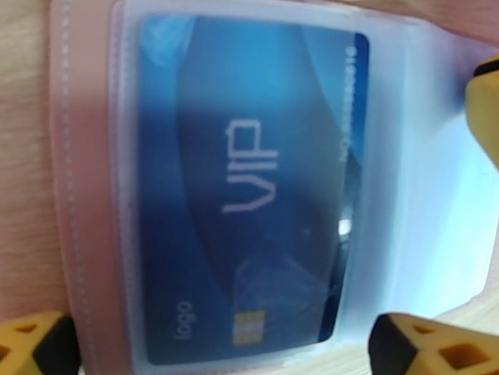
Given that the blue credit card won't move, must the tan-pink card holder at (63, 159) go left or right to reach it?
A. right
B. left
Answer:
A
Should the gripper go up or down in the frame to retreat from the blue credit card?
A. down
B. up
Answer:
A
